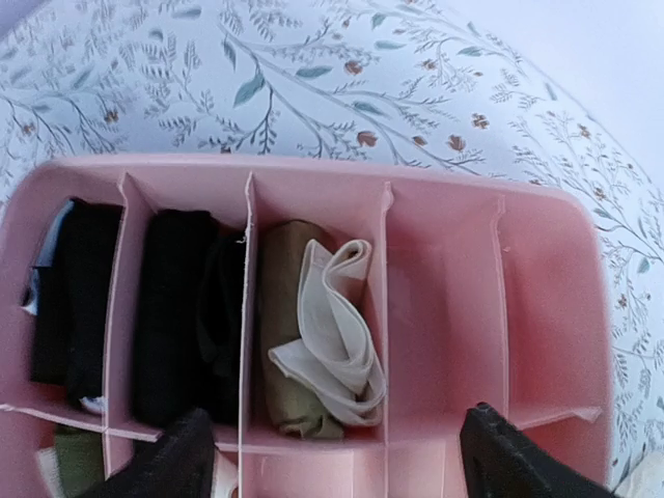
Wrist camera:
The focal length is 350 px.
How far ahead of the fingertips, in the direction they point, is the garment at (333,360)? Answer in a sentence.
Only counting the approach direction, the garment at (333,360) is forward of the fingertip plane by 2.0 inches.
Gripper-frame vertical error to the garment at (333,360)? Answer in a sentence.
The up/down offset of the garment at (333,360) from the tool axis, in the tool frame, is 0.8 inches down.
